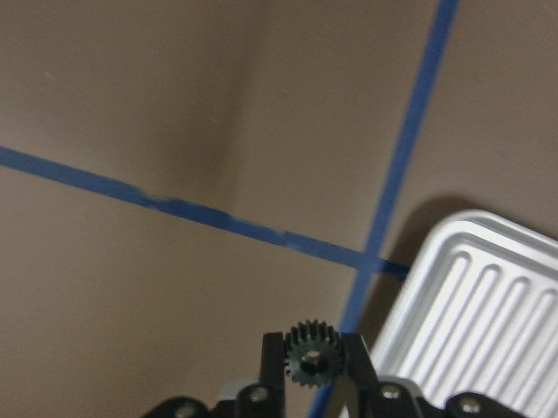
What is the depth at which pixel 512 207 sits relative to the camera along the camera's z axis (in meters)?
0.239

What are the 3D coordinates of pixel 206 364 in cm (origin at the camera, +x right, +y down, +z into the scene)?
(-4.5, 9.7, 25.9)

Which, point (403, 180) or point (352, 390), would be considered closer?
point (352, 390)

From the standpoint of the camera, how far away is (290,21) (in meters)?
0.214

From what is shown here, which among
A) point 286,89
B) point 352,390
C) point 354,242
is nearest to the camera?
point 352,390

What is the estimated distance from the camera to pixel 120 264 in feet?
0.797

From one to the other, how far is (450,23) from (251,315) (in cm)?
19.8

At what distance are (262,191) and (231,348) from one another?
0.101 meters

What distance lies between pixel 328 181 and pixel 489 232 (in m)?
0.099

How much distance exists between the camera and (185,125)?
22.5 cm

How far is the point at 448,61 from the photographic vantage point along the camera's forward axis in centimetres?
22.0

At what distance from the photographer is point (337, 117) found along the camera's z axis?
0.226 meters

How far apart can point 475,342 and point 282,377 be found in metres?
0.185

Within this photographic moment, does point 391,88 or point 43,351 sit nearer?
point 391,88

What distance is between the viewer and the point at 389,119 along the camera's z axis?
0.226 m

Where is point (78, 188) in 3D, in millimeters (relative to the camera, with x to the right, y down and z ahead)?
(-112, -11, 232)

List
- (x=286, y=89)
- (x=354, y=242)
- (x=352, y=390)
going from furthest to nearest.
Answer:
(x=354, y=242) → (x=286, y=89) → (x=352, y=390)

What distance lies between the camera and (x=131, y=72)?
8.62 inches

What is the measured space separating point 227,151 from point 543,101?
0.176 m

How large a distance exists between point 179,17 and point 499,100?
17.7 centimetres

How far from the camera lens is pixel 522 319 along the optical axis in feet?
0.830

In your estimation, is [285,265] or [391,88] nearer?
[391,88]

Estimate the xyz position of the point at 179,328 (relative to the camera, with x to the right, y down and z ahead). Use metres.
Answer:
(-0.060, 0.073, 0.253)
